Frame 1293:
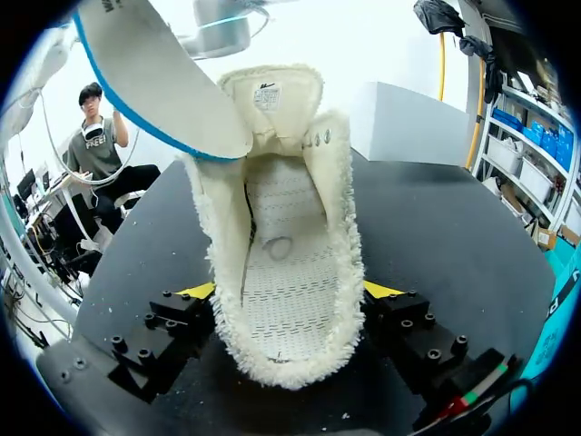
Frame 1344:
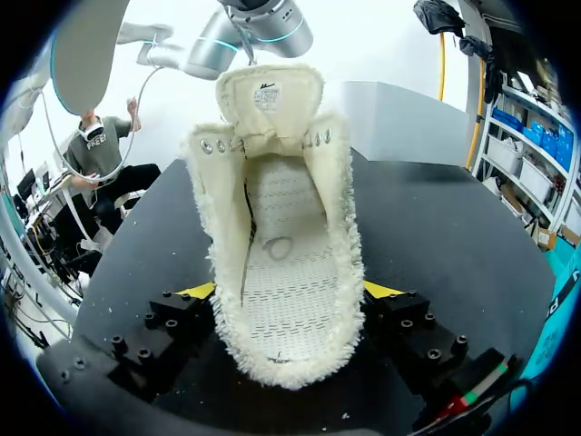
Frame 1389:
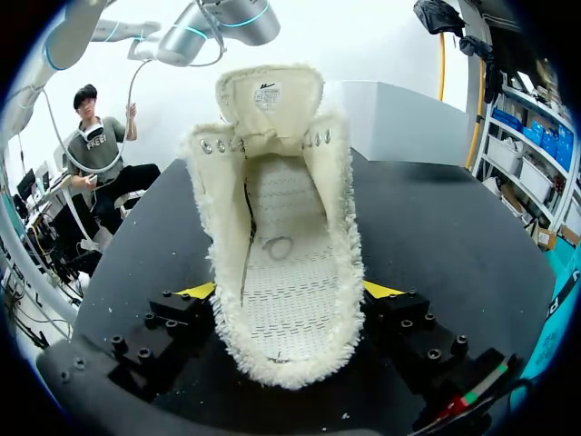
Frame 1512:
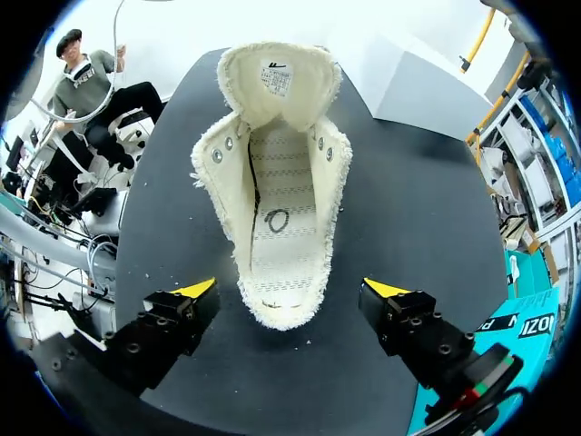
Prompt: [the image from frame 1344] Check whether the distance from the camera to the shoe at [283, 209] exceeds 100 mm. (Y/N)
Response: Y

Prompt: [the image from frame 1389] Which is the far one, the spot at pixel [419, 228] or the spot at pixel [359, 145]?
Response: Looks like the spot at pixel [359, 145].

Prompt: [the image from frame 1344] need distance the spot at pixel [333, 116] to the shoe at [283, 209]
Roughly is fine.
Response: Looks like 92 mm.

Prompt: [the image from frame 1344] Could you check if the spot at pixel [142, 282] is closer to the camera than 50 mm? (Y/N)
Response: N

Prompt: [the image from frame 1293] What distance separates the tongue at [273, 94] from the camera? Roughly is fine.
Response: 145 mm from the camera.

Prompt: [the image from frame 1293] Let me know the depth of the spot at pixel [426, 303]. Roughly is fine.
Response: Its depth is about 62 mm.

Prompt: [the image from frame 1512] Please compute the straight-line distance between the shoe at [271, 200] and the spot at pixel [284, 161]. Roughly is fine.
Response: Somewhere around 55 mm.

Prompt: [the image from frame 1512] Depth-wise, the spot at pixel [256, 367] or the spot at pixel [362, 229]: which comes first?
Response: the spot at pixel [256, 367]

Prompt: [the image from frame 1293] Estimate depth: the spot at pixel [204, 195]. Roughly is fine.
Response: It's about 92 mm away.

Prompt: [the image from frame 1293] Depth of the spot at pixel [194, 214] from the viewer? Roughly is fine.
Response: Somewhere near 193 mm.

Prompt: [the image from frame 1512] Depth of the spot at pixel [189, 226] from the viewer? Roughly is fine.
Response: The spot at pixel [189, 226] sits about 187 mm away.

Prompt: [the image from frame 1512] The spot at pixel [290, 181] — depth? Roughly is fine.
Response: Looks like 208 mm.

